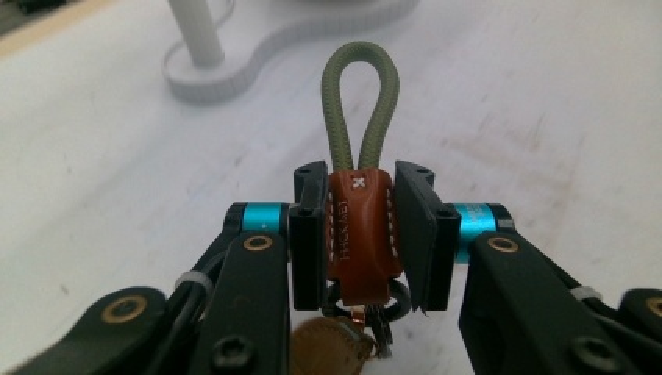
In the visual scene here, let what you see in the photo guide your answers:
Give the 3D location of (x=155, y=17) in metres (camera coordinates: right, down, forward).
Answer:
(-0.143, -0.138, 0.273)

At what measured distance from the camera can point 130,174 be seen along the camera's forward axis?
0.18 metres

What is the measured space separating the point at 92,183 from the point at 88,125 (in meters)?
0.05

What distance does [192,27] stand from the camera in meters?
0.19

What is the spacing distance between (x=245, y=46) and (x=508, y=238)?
20.5cm

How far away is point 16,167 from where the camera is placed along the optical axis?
185 millimetres

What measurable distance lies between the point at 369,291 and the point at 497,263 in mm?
36

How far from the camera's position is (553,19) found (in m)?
0.26

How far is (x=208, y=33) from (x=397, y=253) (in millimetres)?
176

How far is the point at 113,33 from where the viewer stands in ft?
0.85

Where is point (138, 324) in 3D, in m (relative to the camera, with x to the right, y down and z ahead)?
(-0.031, 0.022, 0.055)

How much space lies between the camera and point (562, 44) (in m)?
0.24

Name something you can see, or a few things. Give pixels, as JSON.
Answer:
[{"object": "metal ring", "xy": [397, 302]}]

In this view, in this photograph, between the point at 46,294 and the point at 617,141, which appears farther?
the point at 617,141

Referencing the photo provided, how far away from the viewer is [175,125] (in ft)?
0.66

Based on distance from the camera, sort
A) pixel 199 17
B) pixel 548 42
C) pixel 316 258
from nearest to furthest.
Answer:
pixel 316 258 < pixel 199 17 < pixel 548 42

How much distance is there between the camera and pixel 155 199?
0.17 m

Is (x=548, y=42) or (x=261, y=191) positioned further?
(x=548, y=42)
